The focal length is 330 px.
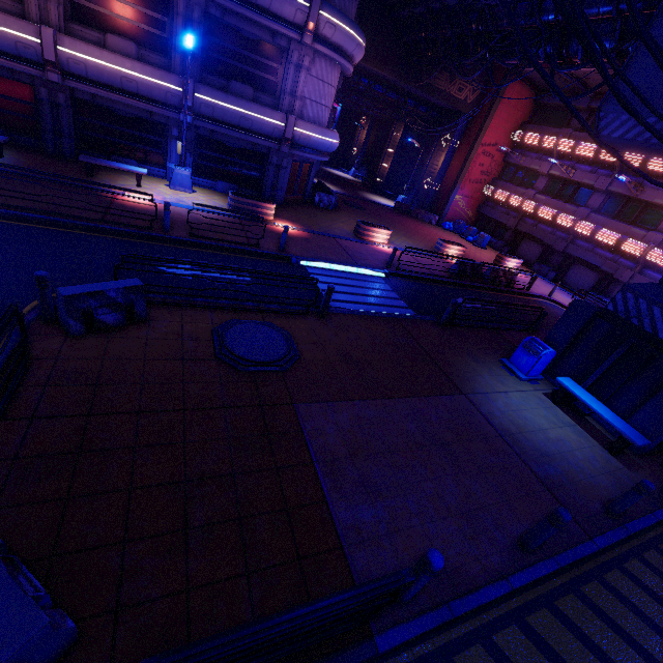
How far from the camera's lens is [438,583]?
4.81 meters

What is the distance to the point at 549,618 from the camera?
16.6 ft

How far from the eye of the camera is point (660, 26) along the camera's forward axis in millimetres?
10016

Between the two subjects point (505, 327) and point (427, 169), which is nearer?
point (505, 327)

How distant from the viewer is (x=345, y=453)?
20.5 feet

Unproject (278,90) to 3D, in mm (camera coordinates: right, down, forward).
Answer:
(-2741, -12374, 17031)

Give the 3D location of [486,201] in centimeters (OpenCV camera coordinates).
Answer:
(1520, -1276, 3253)

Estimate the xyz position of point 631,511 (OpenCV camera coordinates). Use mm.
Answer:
(6608, 3961, 7305)

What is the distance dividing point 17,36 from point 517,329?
22.8m

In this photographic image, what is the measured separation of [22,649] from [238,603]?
2016mm

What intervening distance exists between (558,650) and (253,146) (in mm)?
21203

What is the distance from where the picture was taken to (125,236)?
1122cm

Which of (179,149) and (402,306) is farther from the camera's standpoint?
(179,149)

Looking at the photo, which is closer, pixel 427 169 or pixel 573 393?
pixel 573 393

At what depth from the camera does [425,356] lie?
10219 millimetres

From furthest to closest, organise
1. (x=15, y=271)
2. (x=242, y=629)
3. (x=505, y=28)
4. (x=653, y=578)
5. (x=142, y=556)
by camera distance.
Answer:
1. (x=505, y=28)
2. (x=15, y=271)
3. (x=653, y=578)
4. (x=142, y=556)
5. (x=242, y=629)

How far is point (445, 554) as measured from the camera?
5.21m

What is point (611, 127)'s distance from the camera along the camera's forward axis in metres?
11.4

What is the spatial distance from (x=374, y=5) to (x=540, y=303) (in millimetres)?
22834

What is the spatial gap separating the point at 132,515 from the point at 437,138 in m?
36.8

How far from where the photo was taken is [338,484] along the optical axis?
18.6 ft

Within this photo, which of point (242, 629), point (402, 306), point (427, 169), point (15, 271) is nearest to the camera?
point (242, 629)

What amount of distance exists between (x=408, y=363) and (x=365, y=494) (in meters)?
4.69
